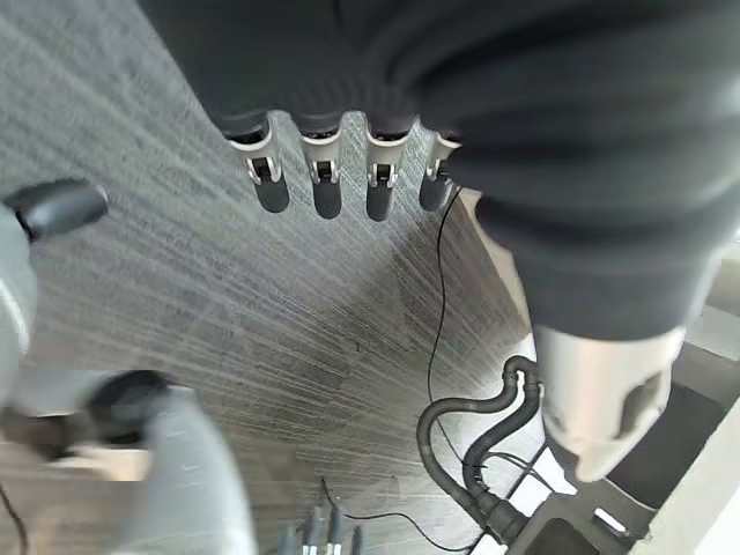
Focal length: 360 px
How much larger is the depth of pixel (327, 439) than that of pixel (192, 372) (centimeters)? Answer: approximately 38 cm
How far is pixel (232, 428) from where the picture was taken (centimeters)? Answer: approximately 91 cm
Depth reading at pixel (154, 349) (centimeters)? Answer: approximately 71 cm
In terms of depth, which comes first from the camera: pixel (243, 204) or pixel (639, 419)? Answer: pixel (639, 419)
